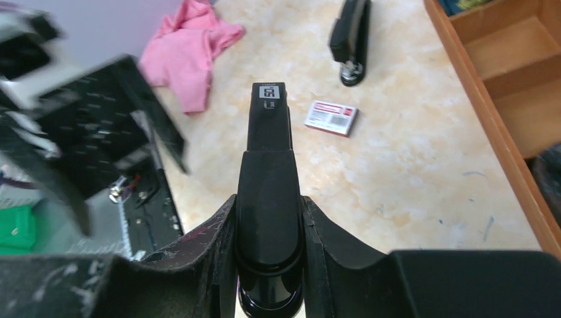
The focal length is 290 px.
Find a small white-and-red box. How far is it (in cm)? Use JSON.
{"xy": [332, 116], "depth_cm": 38.7}
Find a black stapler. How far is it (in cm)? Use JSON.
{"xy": [349, 33], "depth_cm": 35.4}
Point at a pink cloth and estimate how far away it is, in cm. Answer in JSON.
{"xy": [193, 36], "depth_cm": 62.8}
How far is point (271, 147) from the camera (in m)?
0.139
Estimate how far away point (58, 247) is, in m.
0.658
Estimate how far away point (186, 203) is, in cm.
49.4
